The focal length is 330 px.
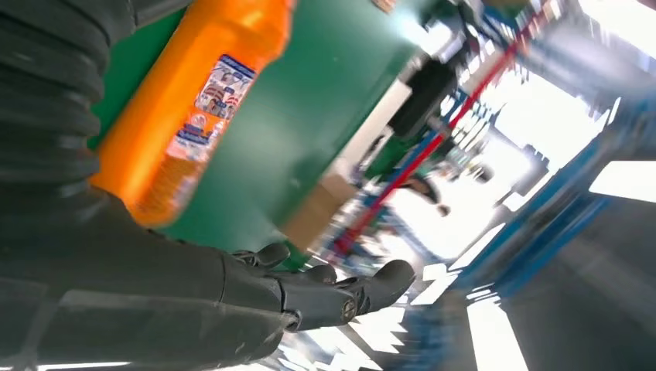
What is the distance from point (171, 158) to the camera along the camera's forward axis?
29.4 cm

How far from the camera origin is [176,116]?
0.28 metres

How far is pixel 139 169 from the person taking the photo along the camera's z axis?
28.2 centimetres

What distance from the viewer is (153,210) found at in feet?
1.05

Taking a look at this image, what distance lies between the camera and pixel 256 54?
0.944 ft

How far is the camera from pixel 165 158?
0.955 ft

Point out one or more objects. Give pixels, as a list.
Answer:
- orange bottle [186, 108]

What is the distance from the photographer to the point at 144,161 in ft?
0.92

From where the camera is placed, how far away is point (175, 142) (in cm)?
28.8
